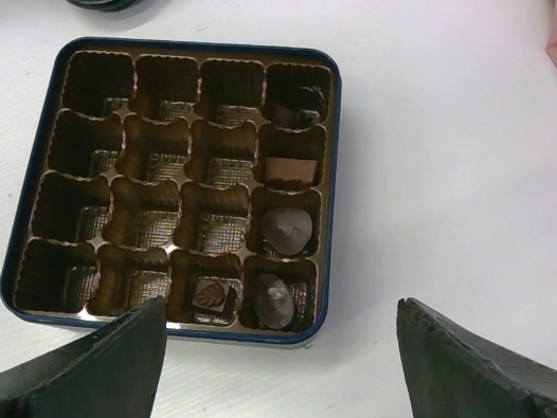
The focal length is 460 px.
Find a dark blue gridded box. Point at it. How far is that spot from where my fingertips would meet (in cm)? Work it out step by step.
Where the fingertips would meet: at (279, 307), depth ≈ 15.0 cm
Dark blue gridded box: at (176, 124), depth ≈ 29.3 cm
Ahead = object depth - fingertip depth = 29.3 - 15.0 = 14.3 cm
Right of the fingertips ≈ -6.8 cm
Down from the fingertips ≈ -10.1 cm
Total distance = sqrt(ahead^2 + right^2 + down^2) = sqrt(14.3^2 + (-6.8)^2 + (-10.1)^2) = 18.8 cm
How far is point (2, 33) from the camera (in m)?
0.365
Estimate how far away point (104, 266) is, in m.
0.274
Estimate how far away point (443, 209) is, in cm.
32.0
